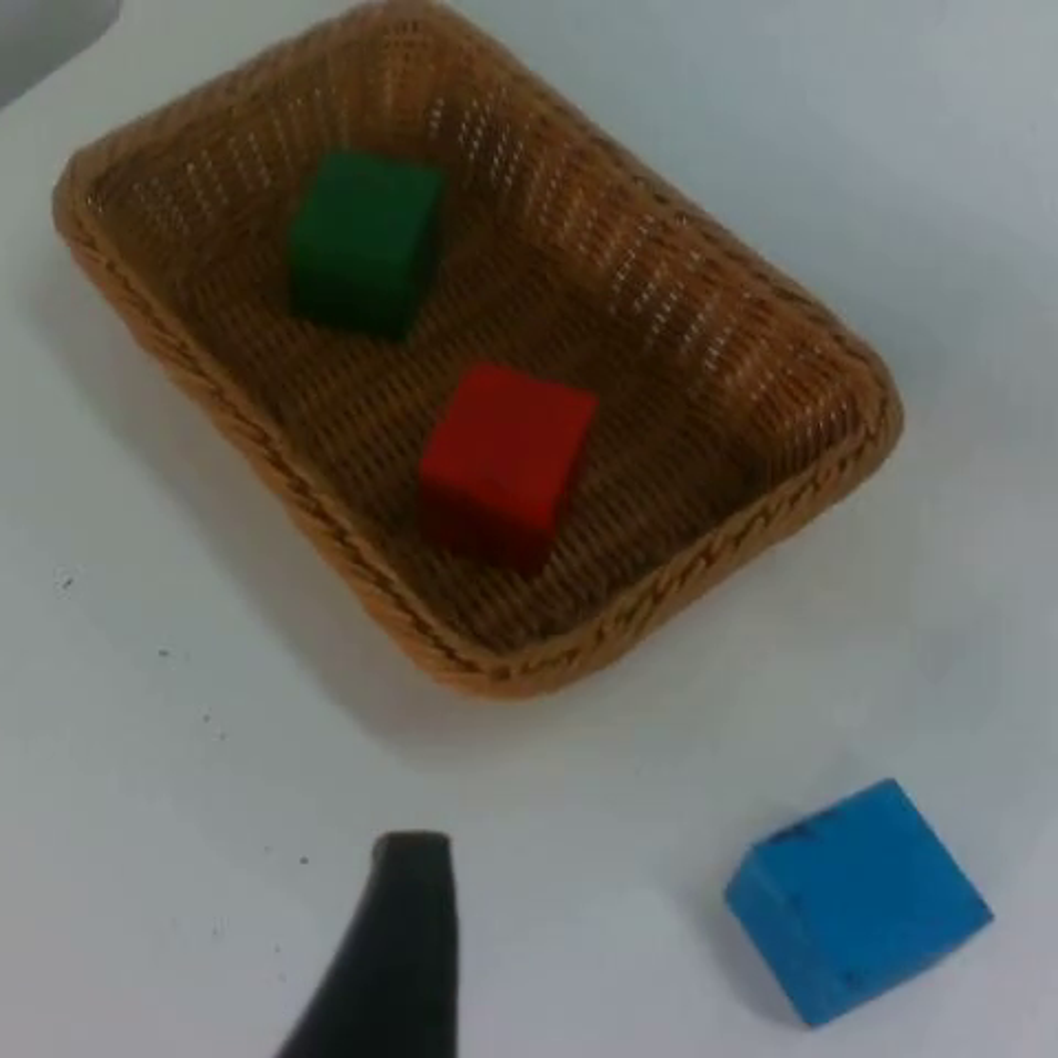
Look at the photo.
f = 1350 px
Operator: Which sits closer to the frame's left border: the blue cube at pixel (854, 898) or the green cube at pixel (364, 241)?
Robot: the green cube
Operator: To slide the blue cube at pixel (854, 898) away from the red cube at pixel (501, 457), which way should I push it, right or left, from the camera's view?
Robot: right
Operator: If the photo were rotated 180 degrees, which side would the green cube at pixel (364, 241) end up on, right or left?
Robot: right
